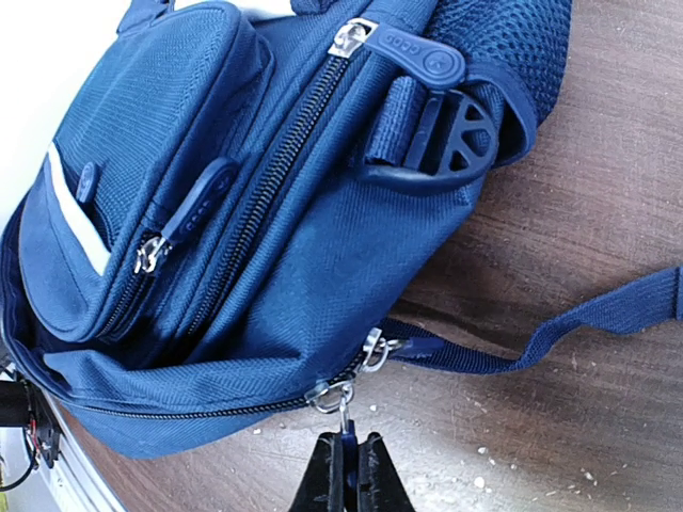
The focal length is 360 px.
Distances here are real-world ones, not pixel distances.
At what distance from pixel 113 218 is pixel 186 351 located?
0.053 meters

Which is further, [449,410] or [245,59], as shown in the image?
[449,410]

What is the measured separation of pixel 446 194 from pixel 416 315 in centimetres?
7.7

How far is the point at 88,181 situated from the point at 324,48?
10.5cm

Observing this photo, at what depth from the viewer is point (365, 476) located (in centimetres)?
6.9

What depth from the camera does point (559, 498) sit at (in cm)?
11.2

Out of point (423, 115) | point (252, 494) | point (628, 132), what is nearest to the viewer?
point (423, 115)

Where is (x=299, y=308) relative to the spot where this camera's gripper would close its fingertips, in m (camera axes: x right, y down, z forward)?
(-0.015, -0.039, 0.008)

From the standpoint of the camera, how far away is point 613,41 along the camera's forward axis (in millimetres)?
144

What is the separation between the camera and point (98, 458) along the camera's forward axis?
24.8 cm

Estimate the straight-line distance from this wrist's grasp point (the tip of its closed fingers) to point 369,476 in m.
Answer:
0.024

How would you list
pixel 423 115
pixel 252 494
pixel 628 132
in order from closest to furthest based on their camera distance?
1. pixel 423 115
2. pixel 628 132
3. pixel 252 494

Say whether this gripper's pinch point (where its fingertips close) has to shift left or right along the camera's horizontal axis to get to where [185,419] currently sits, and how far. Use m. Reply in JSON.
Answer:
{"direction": "left", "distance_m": 0.055}

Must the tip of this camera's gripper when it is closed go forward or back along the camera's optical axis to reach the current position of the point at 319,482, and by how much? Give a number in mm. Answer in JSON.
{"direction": "back", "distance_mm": 26}

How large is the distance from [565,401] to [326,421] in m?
0.113

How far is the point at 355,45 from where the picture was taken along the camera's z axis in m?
0.096

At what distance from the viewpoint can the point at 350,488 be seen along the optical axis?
7.1 cm

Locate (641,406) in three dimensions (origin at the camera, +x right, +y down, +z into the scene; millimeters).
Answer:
(124, 64, 107)

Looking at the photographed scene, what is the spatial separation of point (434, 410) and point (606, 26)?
23.6cm

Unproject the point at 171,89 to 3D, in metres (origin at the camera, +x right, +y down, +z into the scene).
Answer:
(-0.062, -0.058, 0.108)

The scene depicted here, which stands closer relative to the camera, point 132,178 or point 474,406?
point 132,178

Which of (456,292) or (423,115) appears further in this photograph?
(456,292)

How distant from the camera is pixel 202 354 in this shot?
4.22 inches

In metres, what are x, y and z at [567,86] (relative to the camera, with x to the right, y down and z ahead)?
(0.116, -0.088, 0.153)

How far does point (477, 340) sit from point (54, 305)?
0.183 metres

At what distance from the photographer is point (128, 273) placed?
0.097 meters

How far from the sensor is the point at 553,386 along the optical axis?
12.8cm
